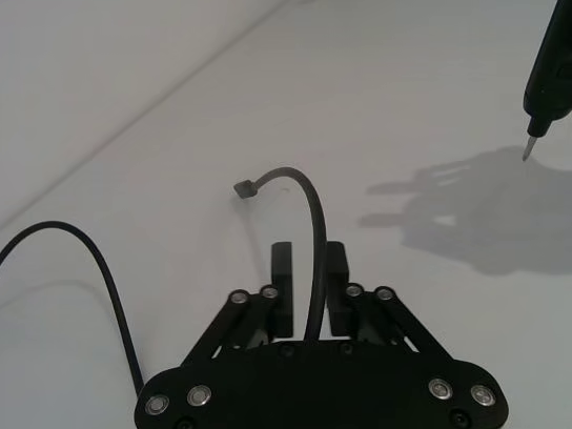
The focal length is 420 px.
Seen from the camera, pixel [432, 63] lies at a depth of 38.3 cm.
The scene depth at pixel [249, 271] is 25.7 cm.
Of pixel [163, 216] and pixel [427, 267], the more distant from the viewpoint is pixel [163, 216].
The camera sees pixel [156, 177] at a depth of 37.9 cm.
